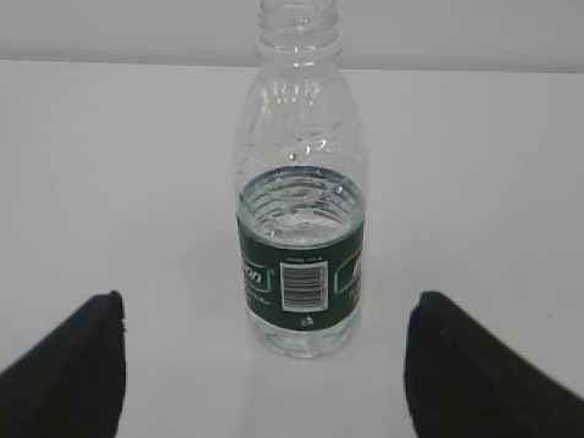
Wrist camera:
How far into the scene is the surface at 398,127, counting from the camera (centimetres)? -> ~47.1 cm.
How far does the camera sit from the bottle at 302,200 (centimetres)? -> ~25.1 cm.
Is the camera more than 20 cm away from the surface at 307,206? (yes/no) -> Yes.
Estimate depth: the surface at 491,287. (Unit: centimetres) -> ~33.7 cm.
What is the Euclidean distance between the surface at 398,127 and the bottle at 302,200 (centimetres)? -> ~24.2 cm.
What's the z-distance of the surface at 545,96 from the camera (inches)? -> ~19.7 in.
